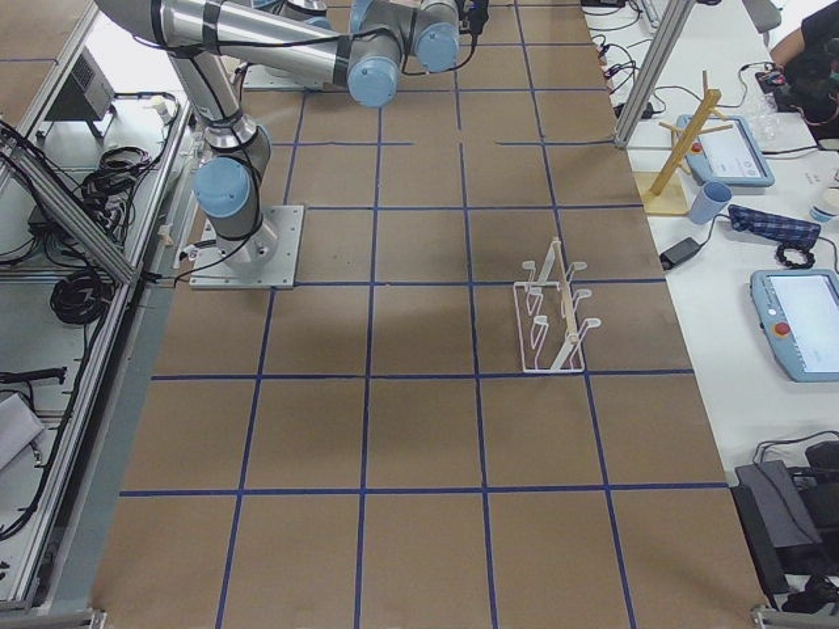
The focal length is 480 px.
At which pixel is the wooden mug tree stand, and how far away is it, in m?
(666, 194), 1.396 m
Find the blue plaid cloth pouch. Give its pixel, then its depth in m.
(767, 224), 1.307 m
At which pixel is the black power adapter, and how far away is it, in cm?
(681, 250), 129.2 cm
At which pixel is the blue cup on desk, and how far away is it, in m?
(713, 195), 1.309 m
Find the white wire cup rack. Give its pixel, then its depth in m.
(552, 330), 1.114 m
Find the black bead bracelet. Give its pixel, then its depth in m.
(780, 256), 1.308 m
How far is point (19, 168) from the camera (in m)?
1.418
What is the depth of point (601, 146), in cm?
140.4
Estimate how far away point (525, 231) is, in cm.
126.0
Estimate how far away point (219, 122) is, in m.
1.018
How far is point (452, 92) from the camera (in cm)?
153.4
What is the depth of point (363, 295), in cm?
115.9
